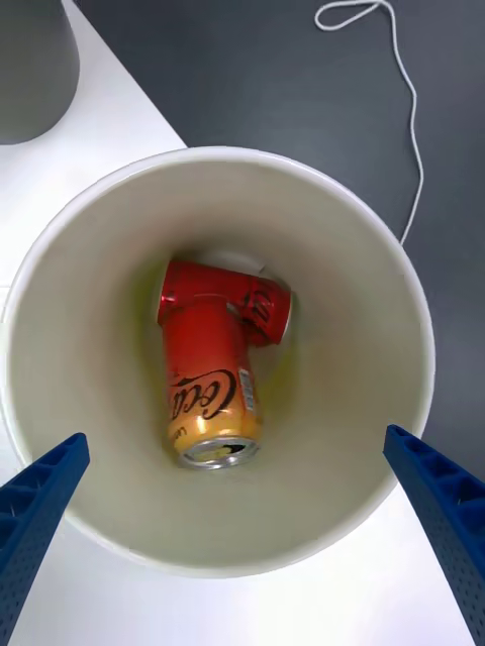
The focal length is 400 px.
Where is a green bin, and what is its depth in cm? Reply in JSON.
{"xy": [345, 304], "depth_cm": 27.6}
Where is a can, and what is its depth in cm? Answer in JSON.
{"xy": [212, 389], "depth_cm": 29.4}
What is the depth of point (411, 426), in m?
0.196
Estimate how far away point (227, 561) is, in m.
0.201
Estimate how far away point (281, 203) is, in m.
0.222
